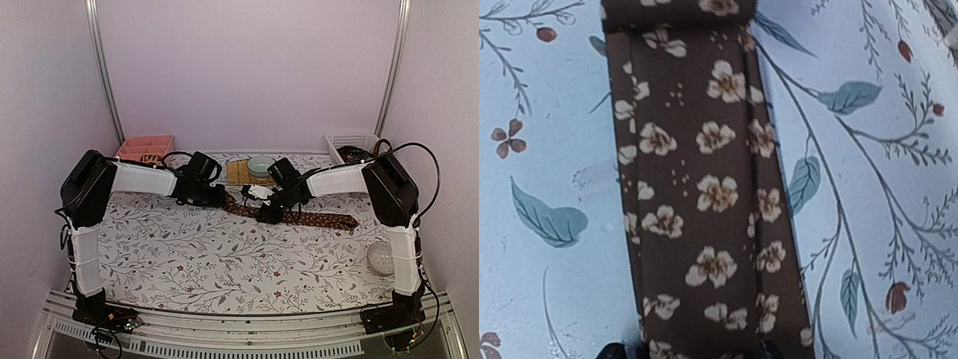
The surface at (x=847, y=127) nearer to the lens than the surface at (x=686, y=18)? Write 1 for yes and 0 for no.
0
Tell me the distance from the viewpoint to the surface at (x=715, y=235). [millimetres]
Around 97 mm.
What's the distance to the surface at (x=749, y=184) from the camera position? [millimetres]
Depth: 102 mm.
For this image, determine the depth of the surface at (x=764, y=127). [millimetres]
Roughly 108 mm from the viewpoint.
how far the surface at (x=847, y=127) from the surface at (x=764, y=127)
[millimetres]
I'd say 33 mm.
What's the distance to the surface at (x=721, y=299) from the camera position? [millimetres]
Looks like 95 mm.
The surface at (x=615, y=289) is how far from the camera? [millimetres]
The camera is 98 mm from the surface at (x=615, y=289).
